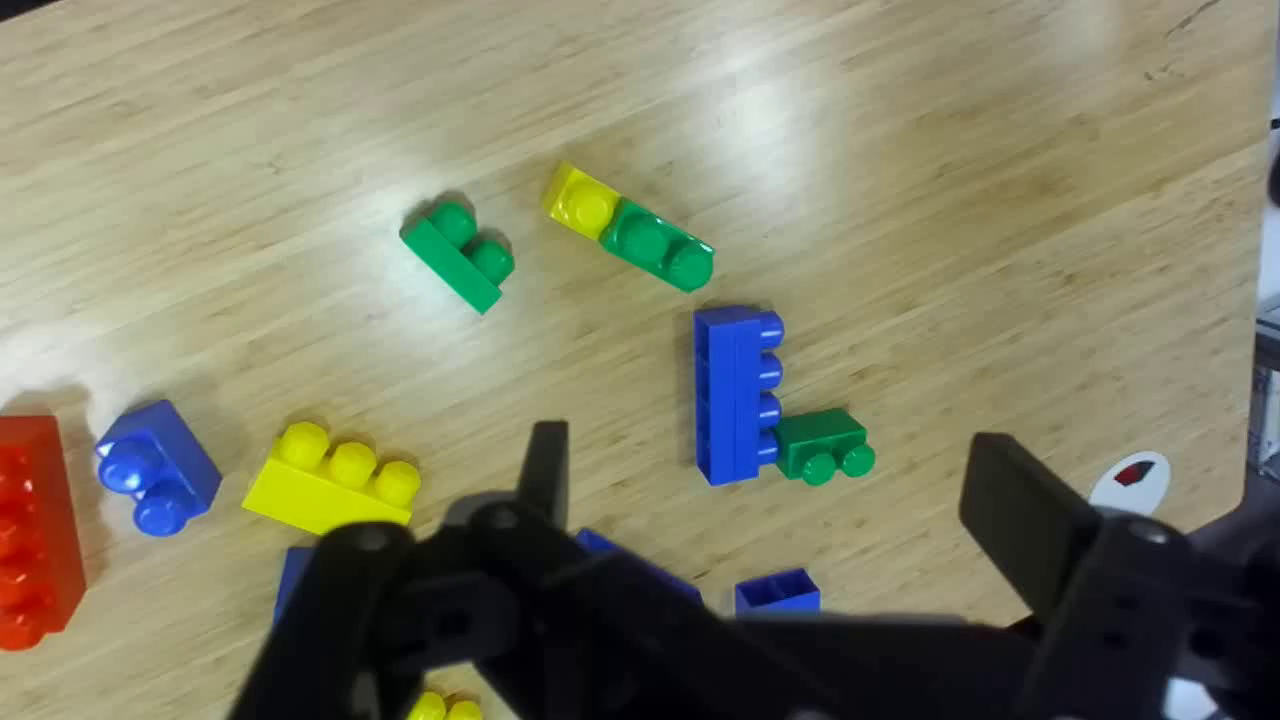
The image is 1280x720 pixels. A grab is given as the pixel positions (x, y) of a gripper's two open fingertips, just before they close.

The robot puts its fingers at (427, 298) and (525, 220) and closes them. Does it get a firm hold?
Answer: Yes

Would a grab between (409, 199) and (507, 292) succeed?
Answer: Yes

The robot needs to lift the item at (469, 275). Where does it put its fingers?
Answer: [[427, 279], [496, 213]]

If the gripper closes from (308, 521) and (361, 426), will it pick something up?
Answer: Yes

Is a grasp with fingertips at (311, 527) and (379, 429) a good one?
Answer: Yes

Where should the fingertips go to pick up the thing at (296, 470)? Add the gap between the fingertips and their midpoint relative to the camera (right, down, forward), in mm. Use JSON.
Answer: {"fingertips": [[322, 530], [369, 422]], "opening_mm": 88, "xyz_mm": [-196, 76, 489]}

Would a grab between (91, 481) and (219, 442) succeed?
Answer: Yes

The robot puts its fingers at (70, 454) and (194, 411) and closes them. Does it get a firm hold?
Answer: Yes

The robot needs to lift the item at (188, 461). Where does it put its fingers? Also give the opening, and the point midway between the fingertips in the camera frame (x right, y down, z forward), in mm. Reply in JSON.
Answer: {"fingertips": [[74, 450], [237, 483]], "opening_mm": 84, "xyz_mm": [-280, 61, 428]}

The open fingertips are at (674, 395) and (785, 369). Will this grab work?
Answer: Yes

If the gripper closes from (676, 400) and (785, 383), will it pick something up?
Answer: Yes

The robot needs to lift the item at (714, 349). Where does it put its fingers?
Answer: [[677, 438], [784, 396]]

